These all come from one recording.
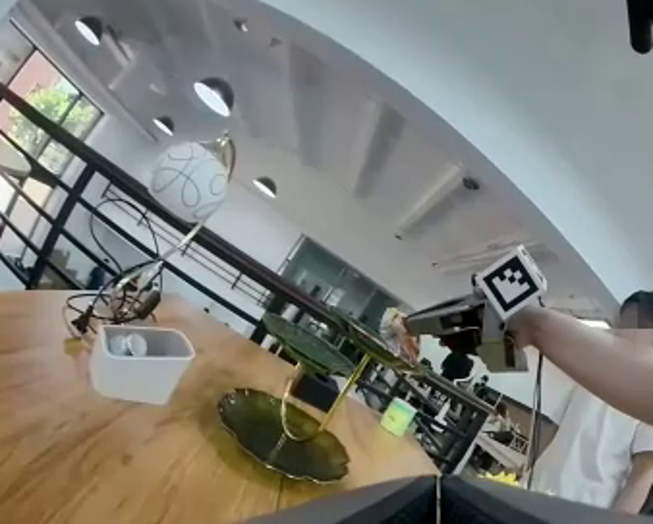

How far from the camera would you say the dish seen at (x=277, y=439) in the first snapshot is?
46 centimeters
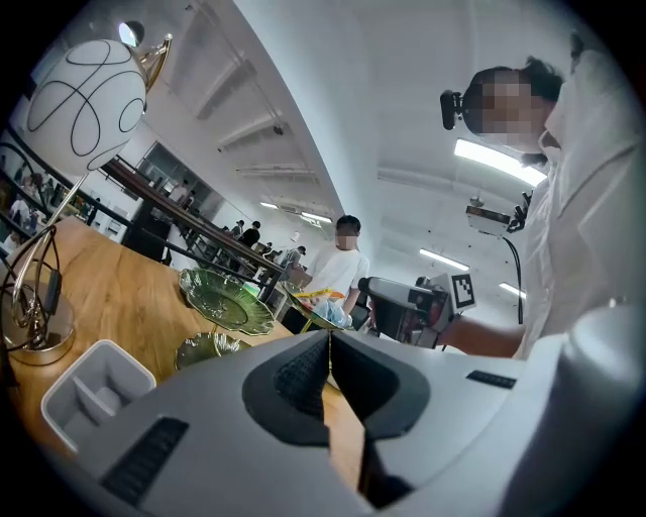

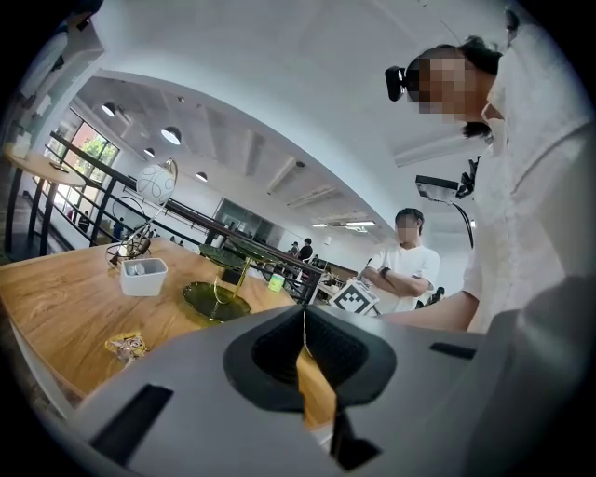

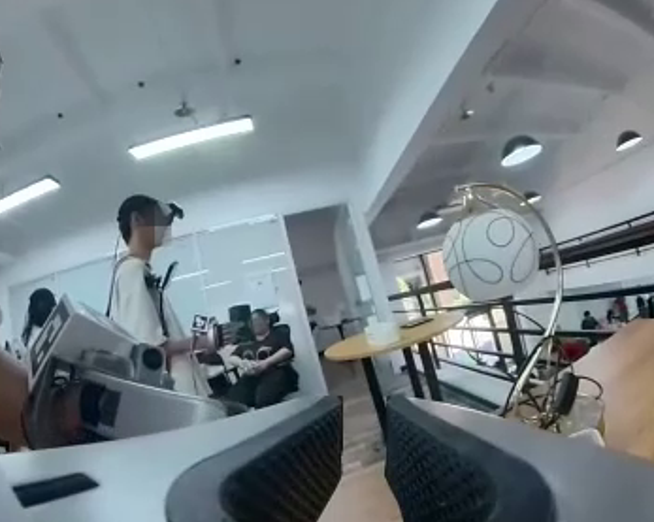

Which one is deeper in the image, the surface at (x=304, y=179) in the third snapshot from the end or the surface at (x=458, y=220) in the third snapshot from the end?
the surface at (x=304, y=179) in the third snapshot from the end
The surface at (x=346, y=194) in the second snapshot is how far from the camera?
207 centimeters
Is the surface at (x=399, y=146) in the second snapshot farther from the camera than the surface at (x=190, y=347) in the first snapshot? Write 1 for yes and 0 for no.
1
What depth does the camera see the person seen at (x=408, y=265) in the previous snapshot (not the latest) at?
76 centimeters
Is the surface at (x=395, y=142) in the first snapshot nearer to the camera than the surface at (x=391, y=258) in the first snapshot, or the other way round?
the surface at (x=395, y=142) in the first snapshot
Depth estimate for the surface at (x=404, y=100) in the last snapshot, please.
212 centimeters
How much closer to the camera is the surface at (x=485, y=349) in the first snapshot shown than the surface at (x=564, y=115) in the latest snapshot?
336 centimeters
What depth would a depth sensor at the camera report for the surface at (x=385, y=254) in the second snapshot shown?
475 centimeters
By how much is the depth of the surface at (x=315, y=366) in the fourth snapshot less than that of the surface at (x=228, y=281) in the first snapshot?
285 centimeters
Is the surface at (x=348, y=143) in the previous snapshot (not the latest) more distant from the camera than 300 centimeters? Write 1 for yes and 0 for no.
0
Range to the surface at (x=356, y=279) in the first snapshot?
649 centimeters
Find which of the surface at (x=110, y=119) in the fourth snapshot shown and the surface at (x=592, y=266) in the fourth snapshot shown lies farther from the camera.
the surface at (x=592, y=266) in the fourth snapshot shown
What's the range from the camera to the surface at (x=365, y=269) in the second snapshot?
116 centimeters
